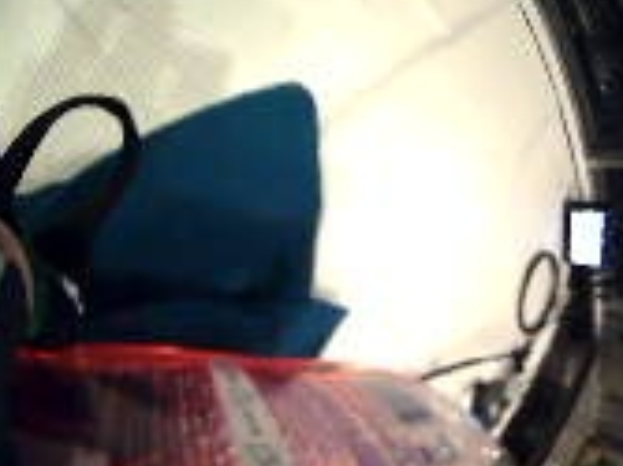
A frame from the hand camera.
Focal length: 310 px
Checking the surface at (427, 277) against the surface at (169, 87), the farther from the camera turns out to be the surface at (427, 277).
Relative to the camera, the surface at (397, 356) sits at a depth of 29 centimetres.
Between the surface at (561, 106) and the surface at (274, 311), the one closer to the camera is the surface at (274, 311).
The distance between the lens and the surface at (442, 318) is 31 centimetres.
